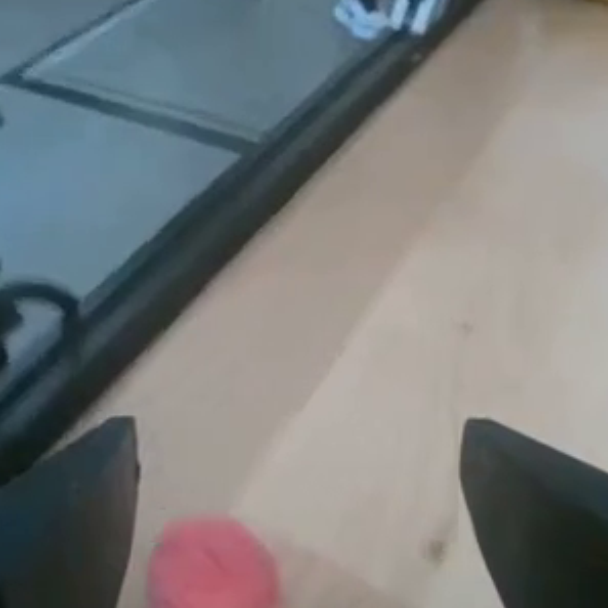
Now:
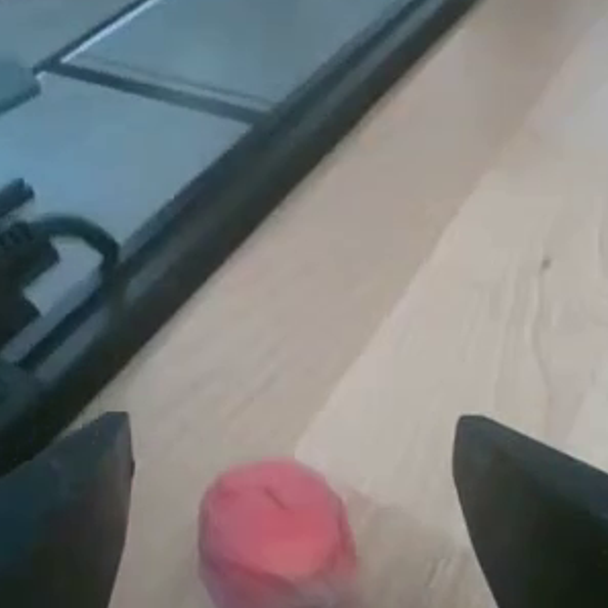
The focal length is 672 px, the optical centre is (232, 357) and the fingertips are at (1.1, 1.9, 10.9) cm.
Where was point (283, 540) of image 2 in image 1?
[218, 592]
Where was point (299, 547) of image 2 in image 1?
[233, 598]
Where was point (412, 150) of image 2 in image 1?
[356, 210]
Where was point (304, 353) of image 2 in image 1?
[247, 410]
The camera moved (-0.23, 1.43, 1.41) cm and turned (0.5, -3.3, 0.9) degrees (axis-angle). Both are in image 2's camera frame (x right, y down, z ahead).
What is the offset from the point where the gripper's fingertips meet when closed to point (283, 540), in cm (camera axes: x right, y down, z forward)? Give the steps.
Match in image 1: (218, 592)
Lens distortion: small
Without the rotation = (218, 592) rotated by (-0.5, 3.3, -0.9) degrees = (260, 599)
Parallax in y = 599 − 540 = 59 px
Pixels from centre = 599 − 357 = 242 px
Depth = (focal length × move down − pixels from centre × move ahead) / parallax = (672 × 1.43 − 242 × 1.41) / 59 = (960.96 − 341.22) / 59 = 619.74 / 59 = 10.5 cm
Right of the camera = (x − centre x) × depth / focal length = (283 − 232) × 10.5 / 672 = 0.8 cm
Down from the camera = (y − centre y) × depth / focal length = (540 − 357) × 10.5 / 672 = 2.9 cm
Offset = (right, down, depth) − fingertips = (0.8, 2.9, 10.5) − (1.1, 1.9, 10.9) = (-0.3, 1.0, -0.4) cm
Is that point where the fingertips would close? yes
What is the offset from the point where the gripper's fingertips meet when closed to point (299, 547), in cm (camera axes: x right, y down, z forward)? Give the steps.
Match in image 1: (233, 598)
Lens distortion: small
Without the rotation = (233, 598) rotated by (-0.5, 3.3, -0.9) degrees = (276, 605)
Parallax in y = 605 − 547 = 58 px
Pixels from centre = 605 − 357 = 248 px
Depth = (focal length × move down − pixels from centre × move ahead) / parallax = (672 × 1.43 − 248 × 1.41) / 58 = (960.96 − 349.68) / 58 = 611.28 / 58 = 10.5 cm
Right of the camera = (x − centre x) × depth / focal length = (299 − 232) × 10.5 / 672 = 1.0 cm
Down from the camera = (y − centre y) × depth / focal length = (547 − 357) × 10.5 / 672 = 3.0 cm
Offset = (right, down, depth) − fingertips = (1.0, 3.0, 10.5) − (1.1, 1.9, 10.9) = (-0.1, 1.1, -0.4) cm
Is that point where the fingertips would close? yes
